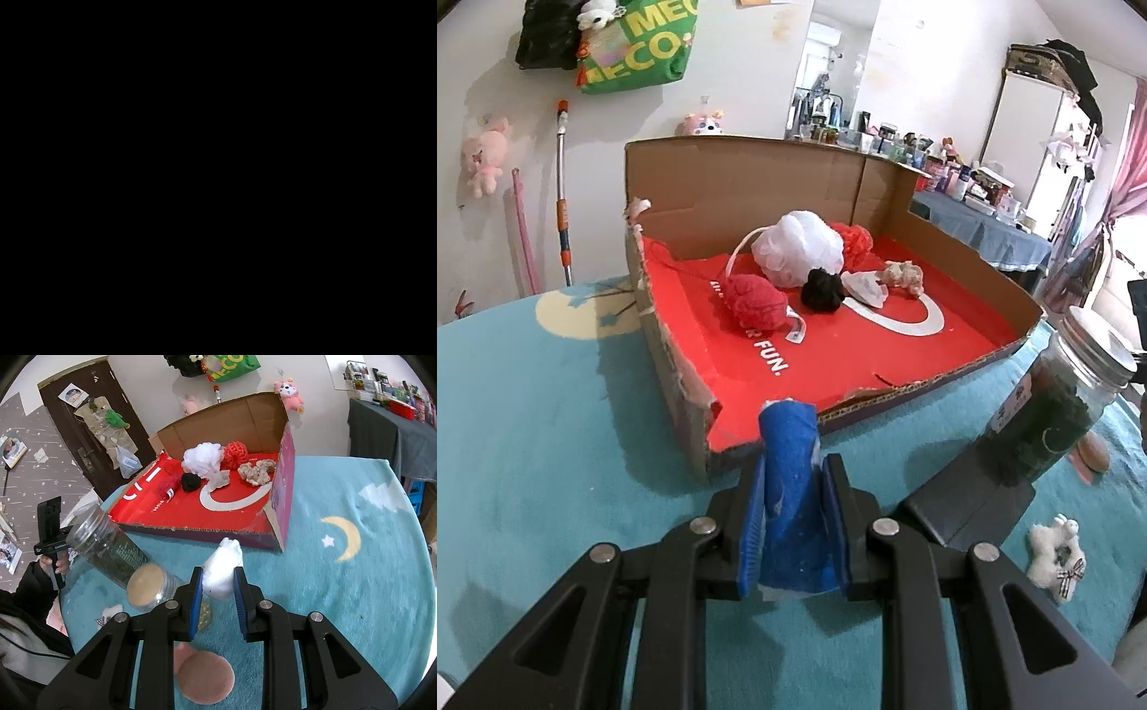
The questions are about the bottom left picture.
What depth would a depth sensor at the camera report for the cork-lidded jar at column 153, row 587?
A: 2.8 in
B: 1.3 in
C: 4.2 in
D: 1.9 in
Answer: C: 4.2 in
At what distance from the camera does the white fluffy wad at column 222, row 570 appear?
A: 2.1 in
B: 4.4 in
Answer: B: 4.4 in
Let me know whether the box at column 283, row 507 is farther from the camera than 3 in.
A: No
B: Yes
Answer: B: Yes
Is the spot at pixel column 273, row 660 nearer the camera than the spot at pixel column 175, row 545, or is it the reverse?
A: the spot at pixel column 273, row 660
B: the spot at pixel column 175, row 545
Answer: A: the spot at pixel column 273, row 660
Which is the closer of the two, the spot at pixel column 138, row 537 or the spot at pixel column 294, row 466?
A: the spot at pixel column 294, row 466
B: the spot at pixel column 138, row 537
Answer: A: the spot at pixel column 294, row 466
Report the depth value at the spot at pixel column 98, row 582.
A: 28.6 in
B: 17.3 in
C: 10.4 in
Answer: C: 10.4 in
